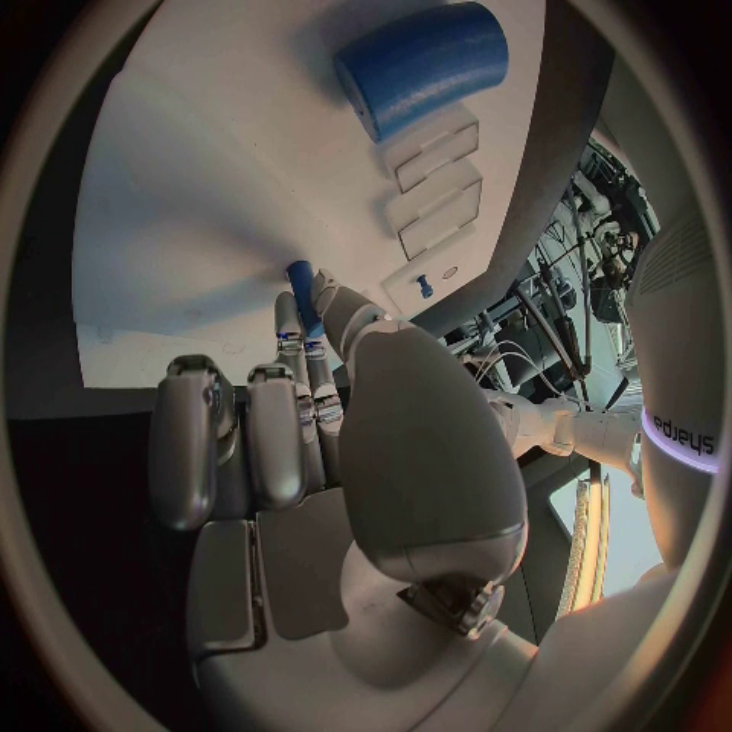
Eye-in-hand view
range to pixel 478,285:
0.370 meters.
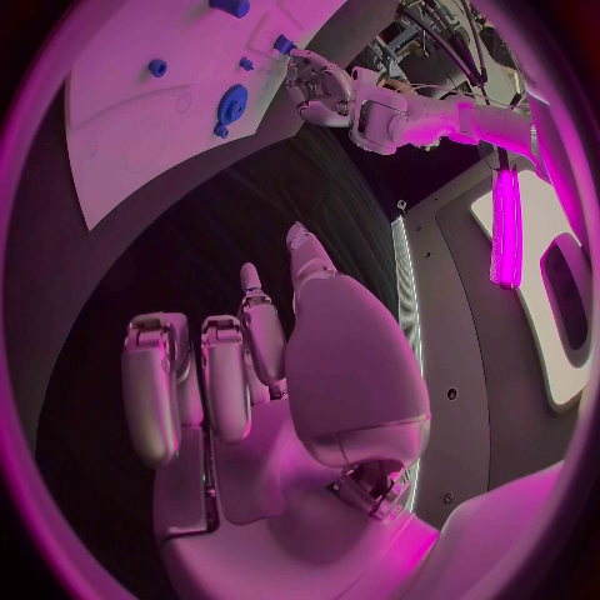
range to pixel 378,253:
1.843 meters.
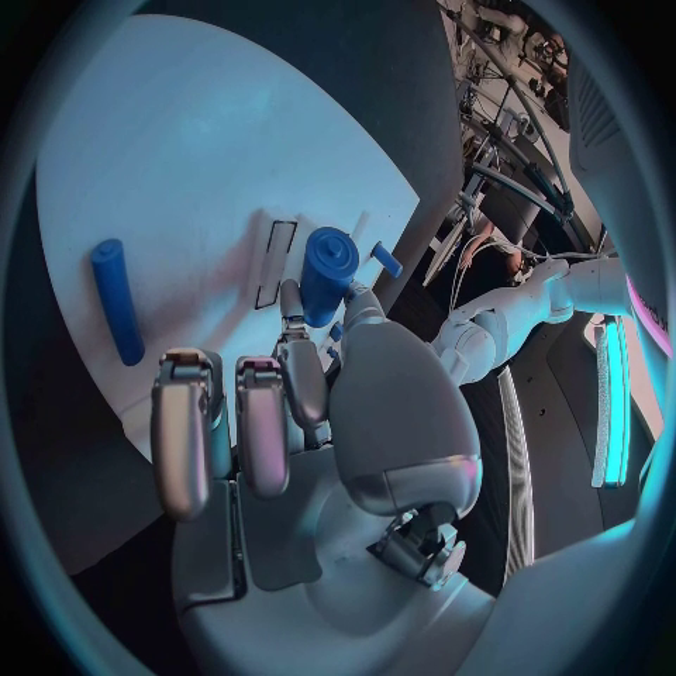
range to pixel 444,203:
0.419 meters.
